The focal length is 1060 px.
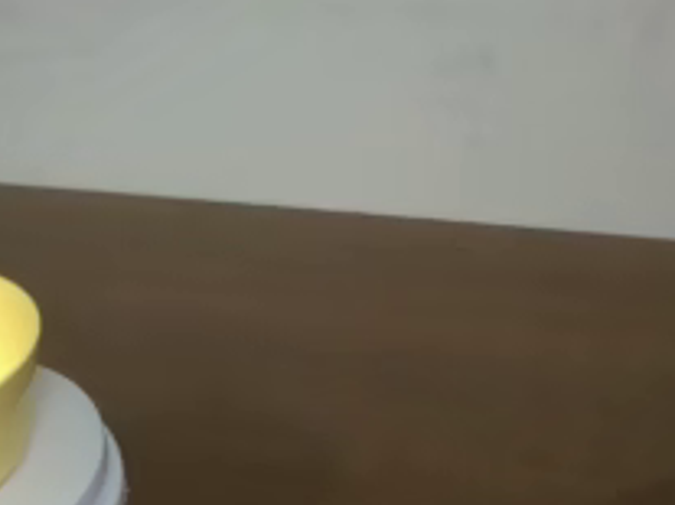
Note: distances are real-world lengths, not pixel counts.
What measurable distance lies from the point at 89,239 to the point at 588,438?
1.063 feet

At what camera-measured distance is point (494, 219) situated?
2.088ft

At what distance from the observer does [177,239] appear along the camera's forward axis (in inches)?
24.53

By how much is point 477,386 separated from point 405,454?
0.205 feet

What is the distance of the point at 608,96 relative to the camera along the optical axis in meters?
0.587

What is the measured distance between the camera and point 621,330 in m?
0.519

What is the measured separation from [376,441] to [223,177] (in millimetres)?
279

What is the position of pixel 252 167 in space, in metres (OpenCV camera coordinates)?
(-0.053, -0.052, 0.660)

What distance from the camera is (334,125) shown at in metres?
0.635

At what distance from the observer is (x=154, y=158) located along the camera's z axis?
67.3 centimetres

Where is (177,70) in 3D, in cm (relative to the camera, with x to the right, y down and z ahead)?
(-9.7, -10.9, 64.3)

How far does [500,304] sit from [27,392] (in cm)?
27.4

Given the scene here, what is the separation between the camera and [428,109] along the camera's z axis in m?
0.615

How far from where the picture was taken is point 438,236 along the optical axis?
62.3 centimetres

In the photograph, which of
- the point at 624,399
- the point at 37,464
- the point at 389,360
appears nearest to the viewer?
the point at 37,464

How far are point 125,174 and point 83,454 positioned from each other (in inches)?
13.66

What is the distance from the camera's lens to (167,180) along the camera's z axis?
678 mm

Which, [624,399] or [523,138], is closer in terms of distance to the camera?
[624,399]

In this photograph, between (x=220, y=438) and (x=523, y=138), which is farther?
(x=523, y=138)

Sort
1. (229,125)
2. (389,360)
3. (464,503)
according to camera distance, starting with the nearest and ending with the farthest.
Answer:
(464,503) < (389,360) < (229,125)

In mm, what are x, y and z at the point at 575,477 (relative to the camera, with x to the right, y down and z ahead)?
(92, 88, 412)

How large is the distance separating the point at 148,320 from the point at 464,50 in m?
0.230

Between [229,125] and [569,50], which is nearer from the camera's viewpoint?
[569,50]
